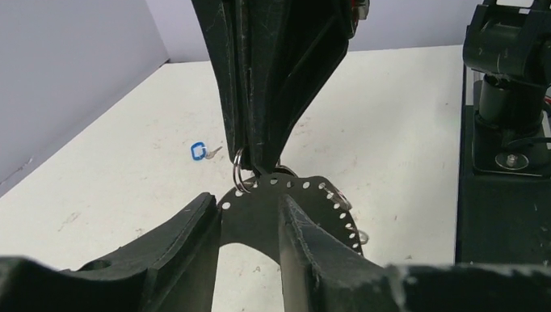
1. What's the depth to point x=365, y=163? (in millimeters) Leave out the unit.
451
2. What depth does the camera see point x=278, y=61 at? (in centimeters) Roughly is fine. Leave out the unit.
14
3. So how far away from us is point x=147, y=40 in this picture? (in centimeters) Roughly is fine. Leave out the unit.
91
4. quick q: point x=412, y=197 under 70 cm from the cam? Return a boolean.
True
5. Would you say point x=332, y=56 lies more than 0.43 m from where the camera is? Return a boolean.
False
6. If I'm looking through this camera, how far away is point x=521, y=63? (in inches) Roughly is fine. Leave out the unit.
14
